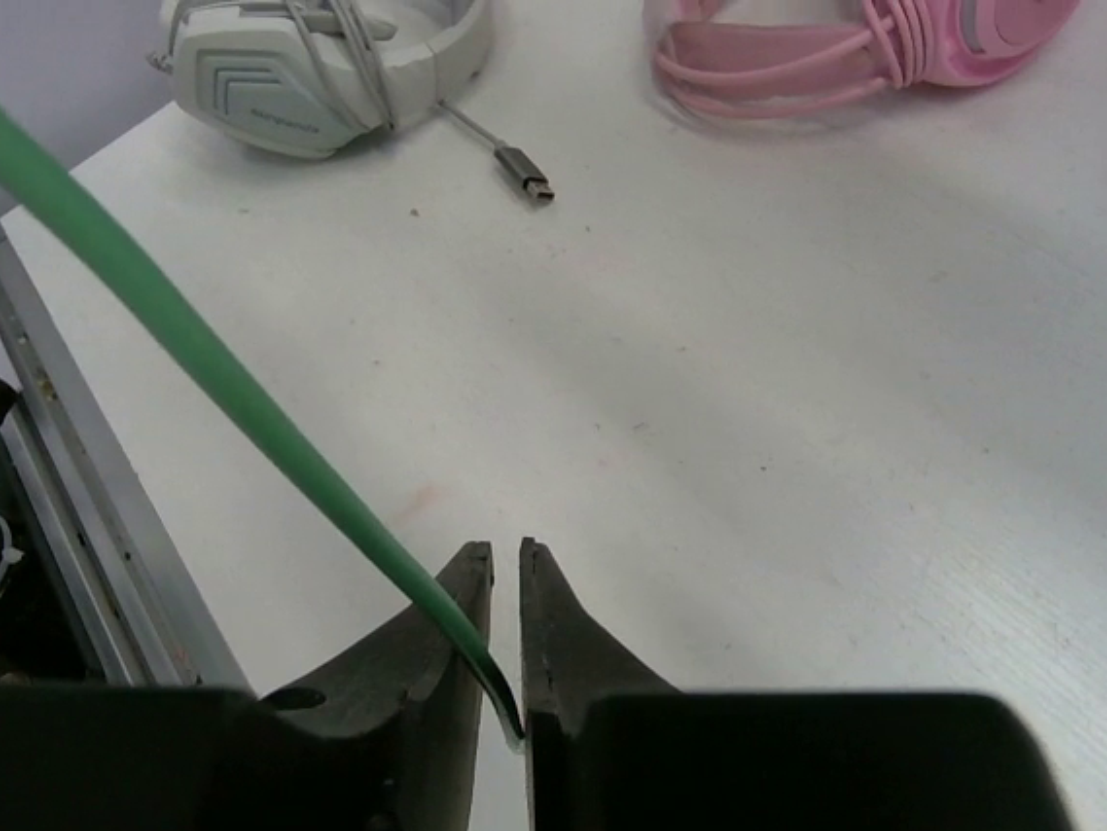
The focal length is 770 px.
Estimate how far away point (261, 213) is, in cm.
47.0
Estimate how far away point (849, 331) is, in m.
0.340
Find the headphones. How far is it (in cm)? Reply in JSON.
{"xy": [960, 43], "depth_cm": 35.1}
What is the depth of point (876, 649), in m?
0.277
